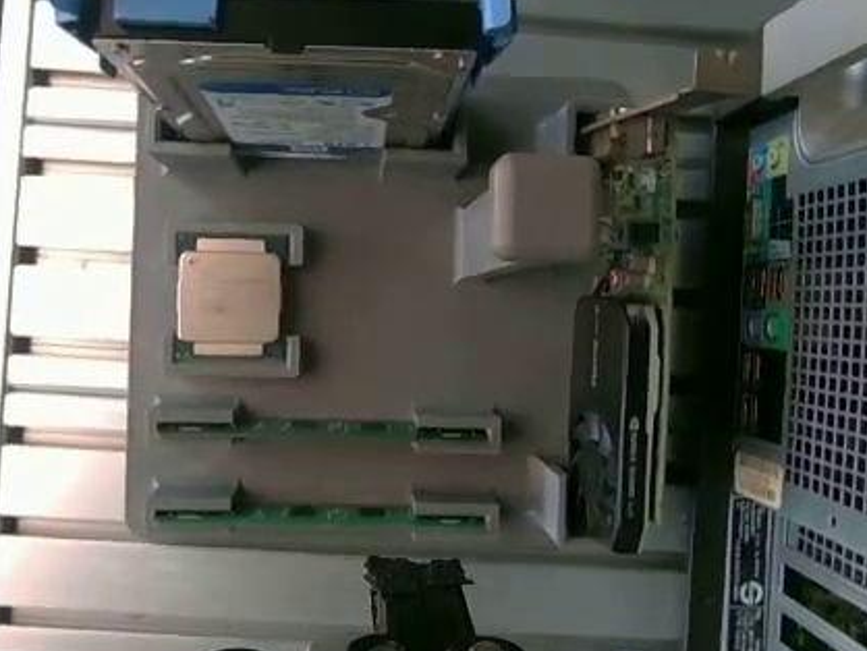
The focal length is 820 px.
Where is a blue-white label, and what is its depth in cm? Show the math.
Pixel: (305, 119)
Edge pixels: (215, 114), (383, 121)
Size in pixels = sqrt((383 - 215)^2 + (121 - 114)^2) = 168 px
Physical size ≈ 5.8 cm
Depth = focal length * physical size / size in pixels = 820 * 5.8 / 168 = 28.3 cm
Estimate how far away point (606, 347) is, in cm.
30.1
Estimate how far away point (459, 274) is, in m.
0.358
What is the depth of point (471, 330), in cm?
35.9
